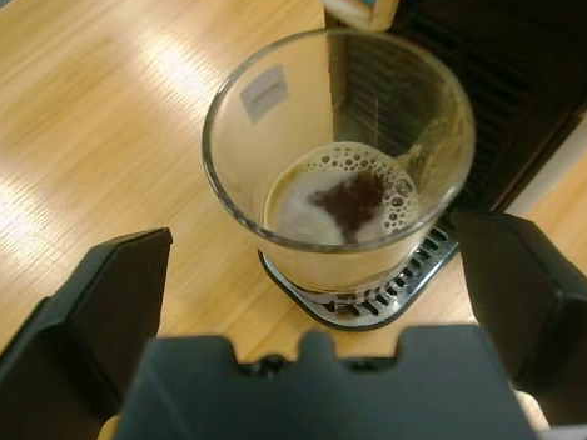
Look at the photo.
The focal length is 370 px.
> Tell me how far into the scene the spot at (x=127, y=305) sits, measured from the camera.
Looking through the camera, the spot at (x=127, y=305) is about 9.2 cm away.
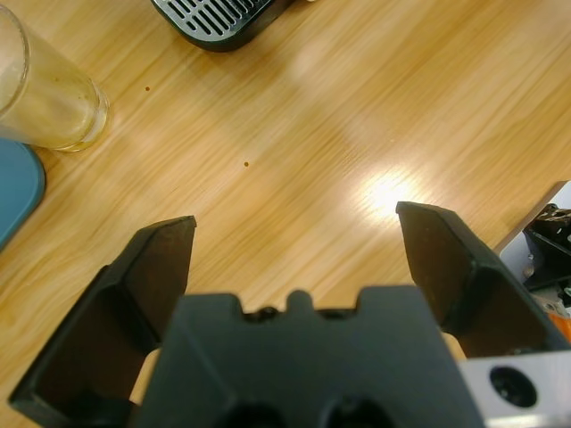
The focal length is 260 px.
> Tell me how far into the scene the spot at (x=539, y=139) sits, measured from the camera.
Looking through the camera, the spot at (x=539, y=139) is about 24.5 cm away.
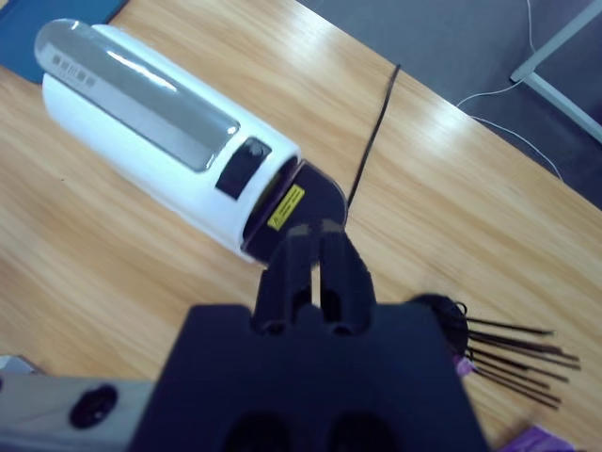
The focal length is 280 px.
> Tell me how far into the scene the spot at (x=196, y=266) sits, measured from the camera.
Looking through the camera, the spot at (x=196, y=266) is about 39.8 cm away.
